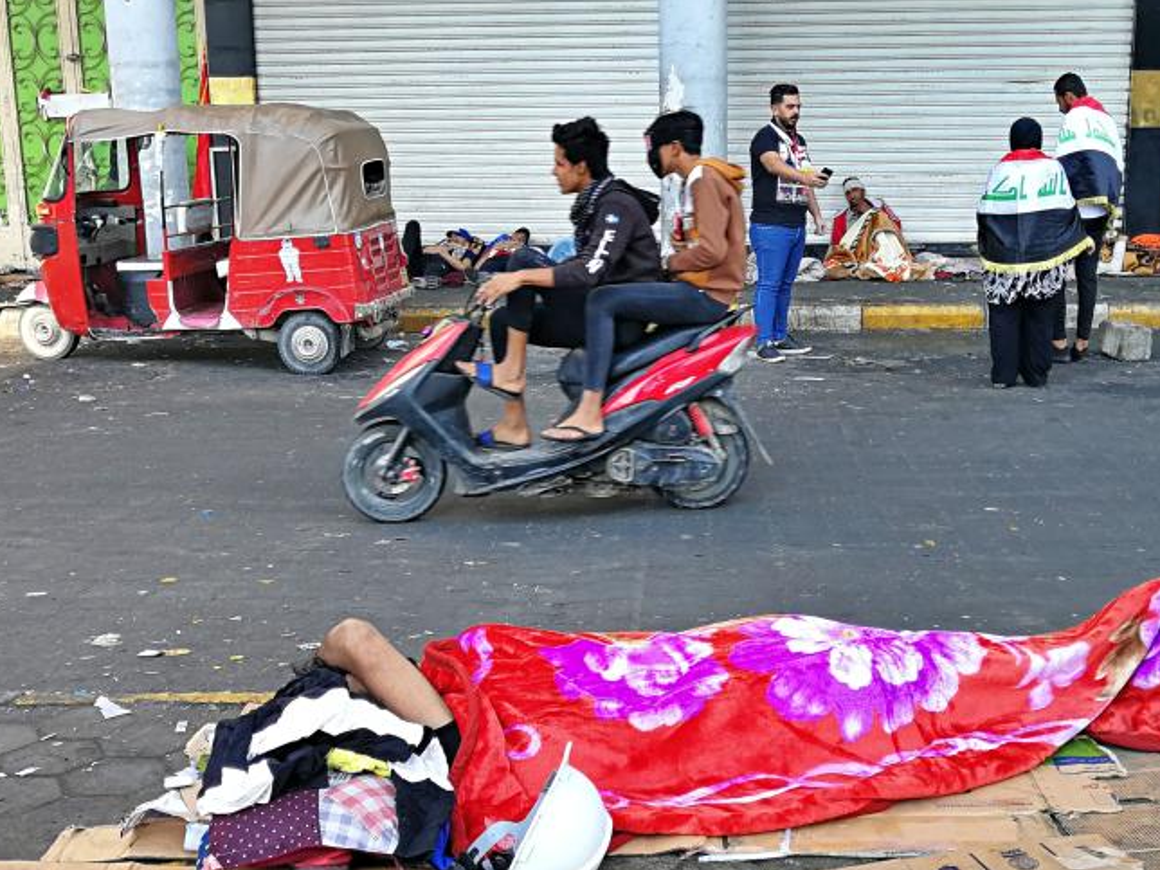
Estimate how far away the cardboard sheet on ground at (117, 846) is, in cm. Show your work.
Endpoints: (44, 853), (194, 851)
Physical size ≈ 34.3 cm
Size in the image = sqrt((194 - 44)^2 + (853 - 851)^2) = 150 px
Focal length ≈ 1630 px
Depth = focal length * physical size / size in the image = 1630 * 34.3 / 150 = 372.7 cm
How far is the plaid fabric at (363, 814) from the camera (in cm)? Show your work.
Endpoints: (365, 774), (365, 854)
Physical size ≈ 17.2 cm
Size in the image = 854 - 774 = 80 px
Depth = focal length * physical size / size in the image = 1630 * 17.2 / 80 = 350.4 cm
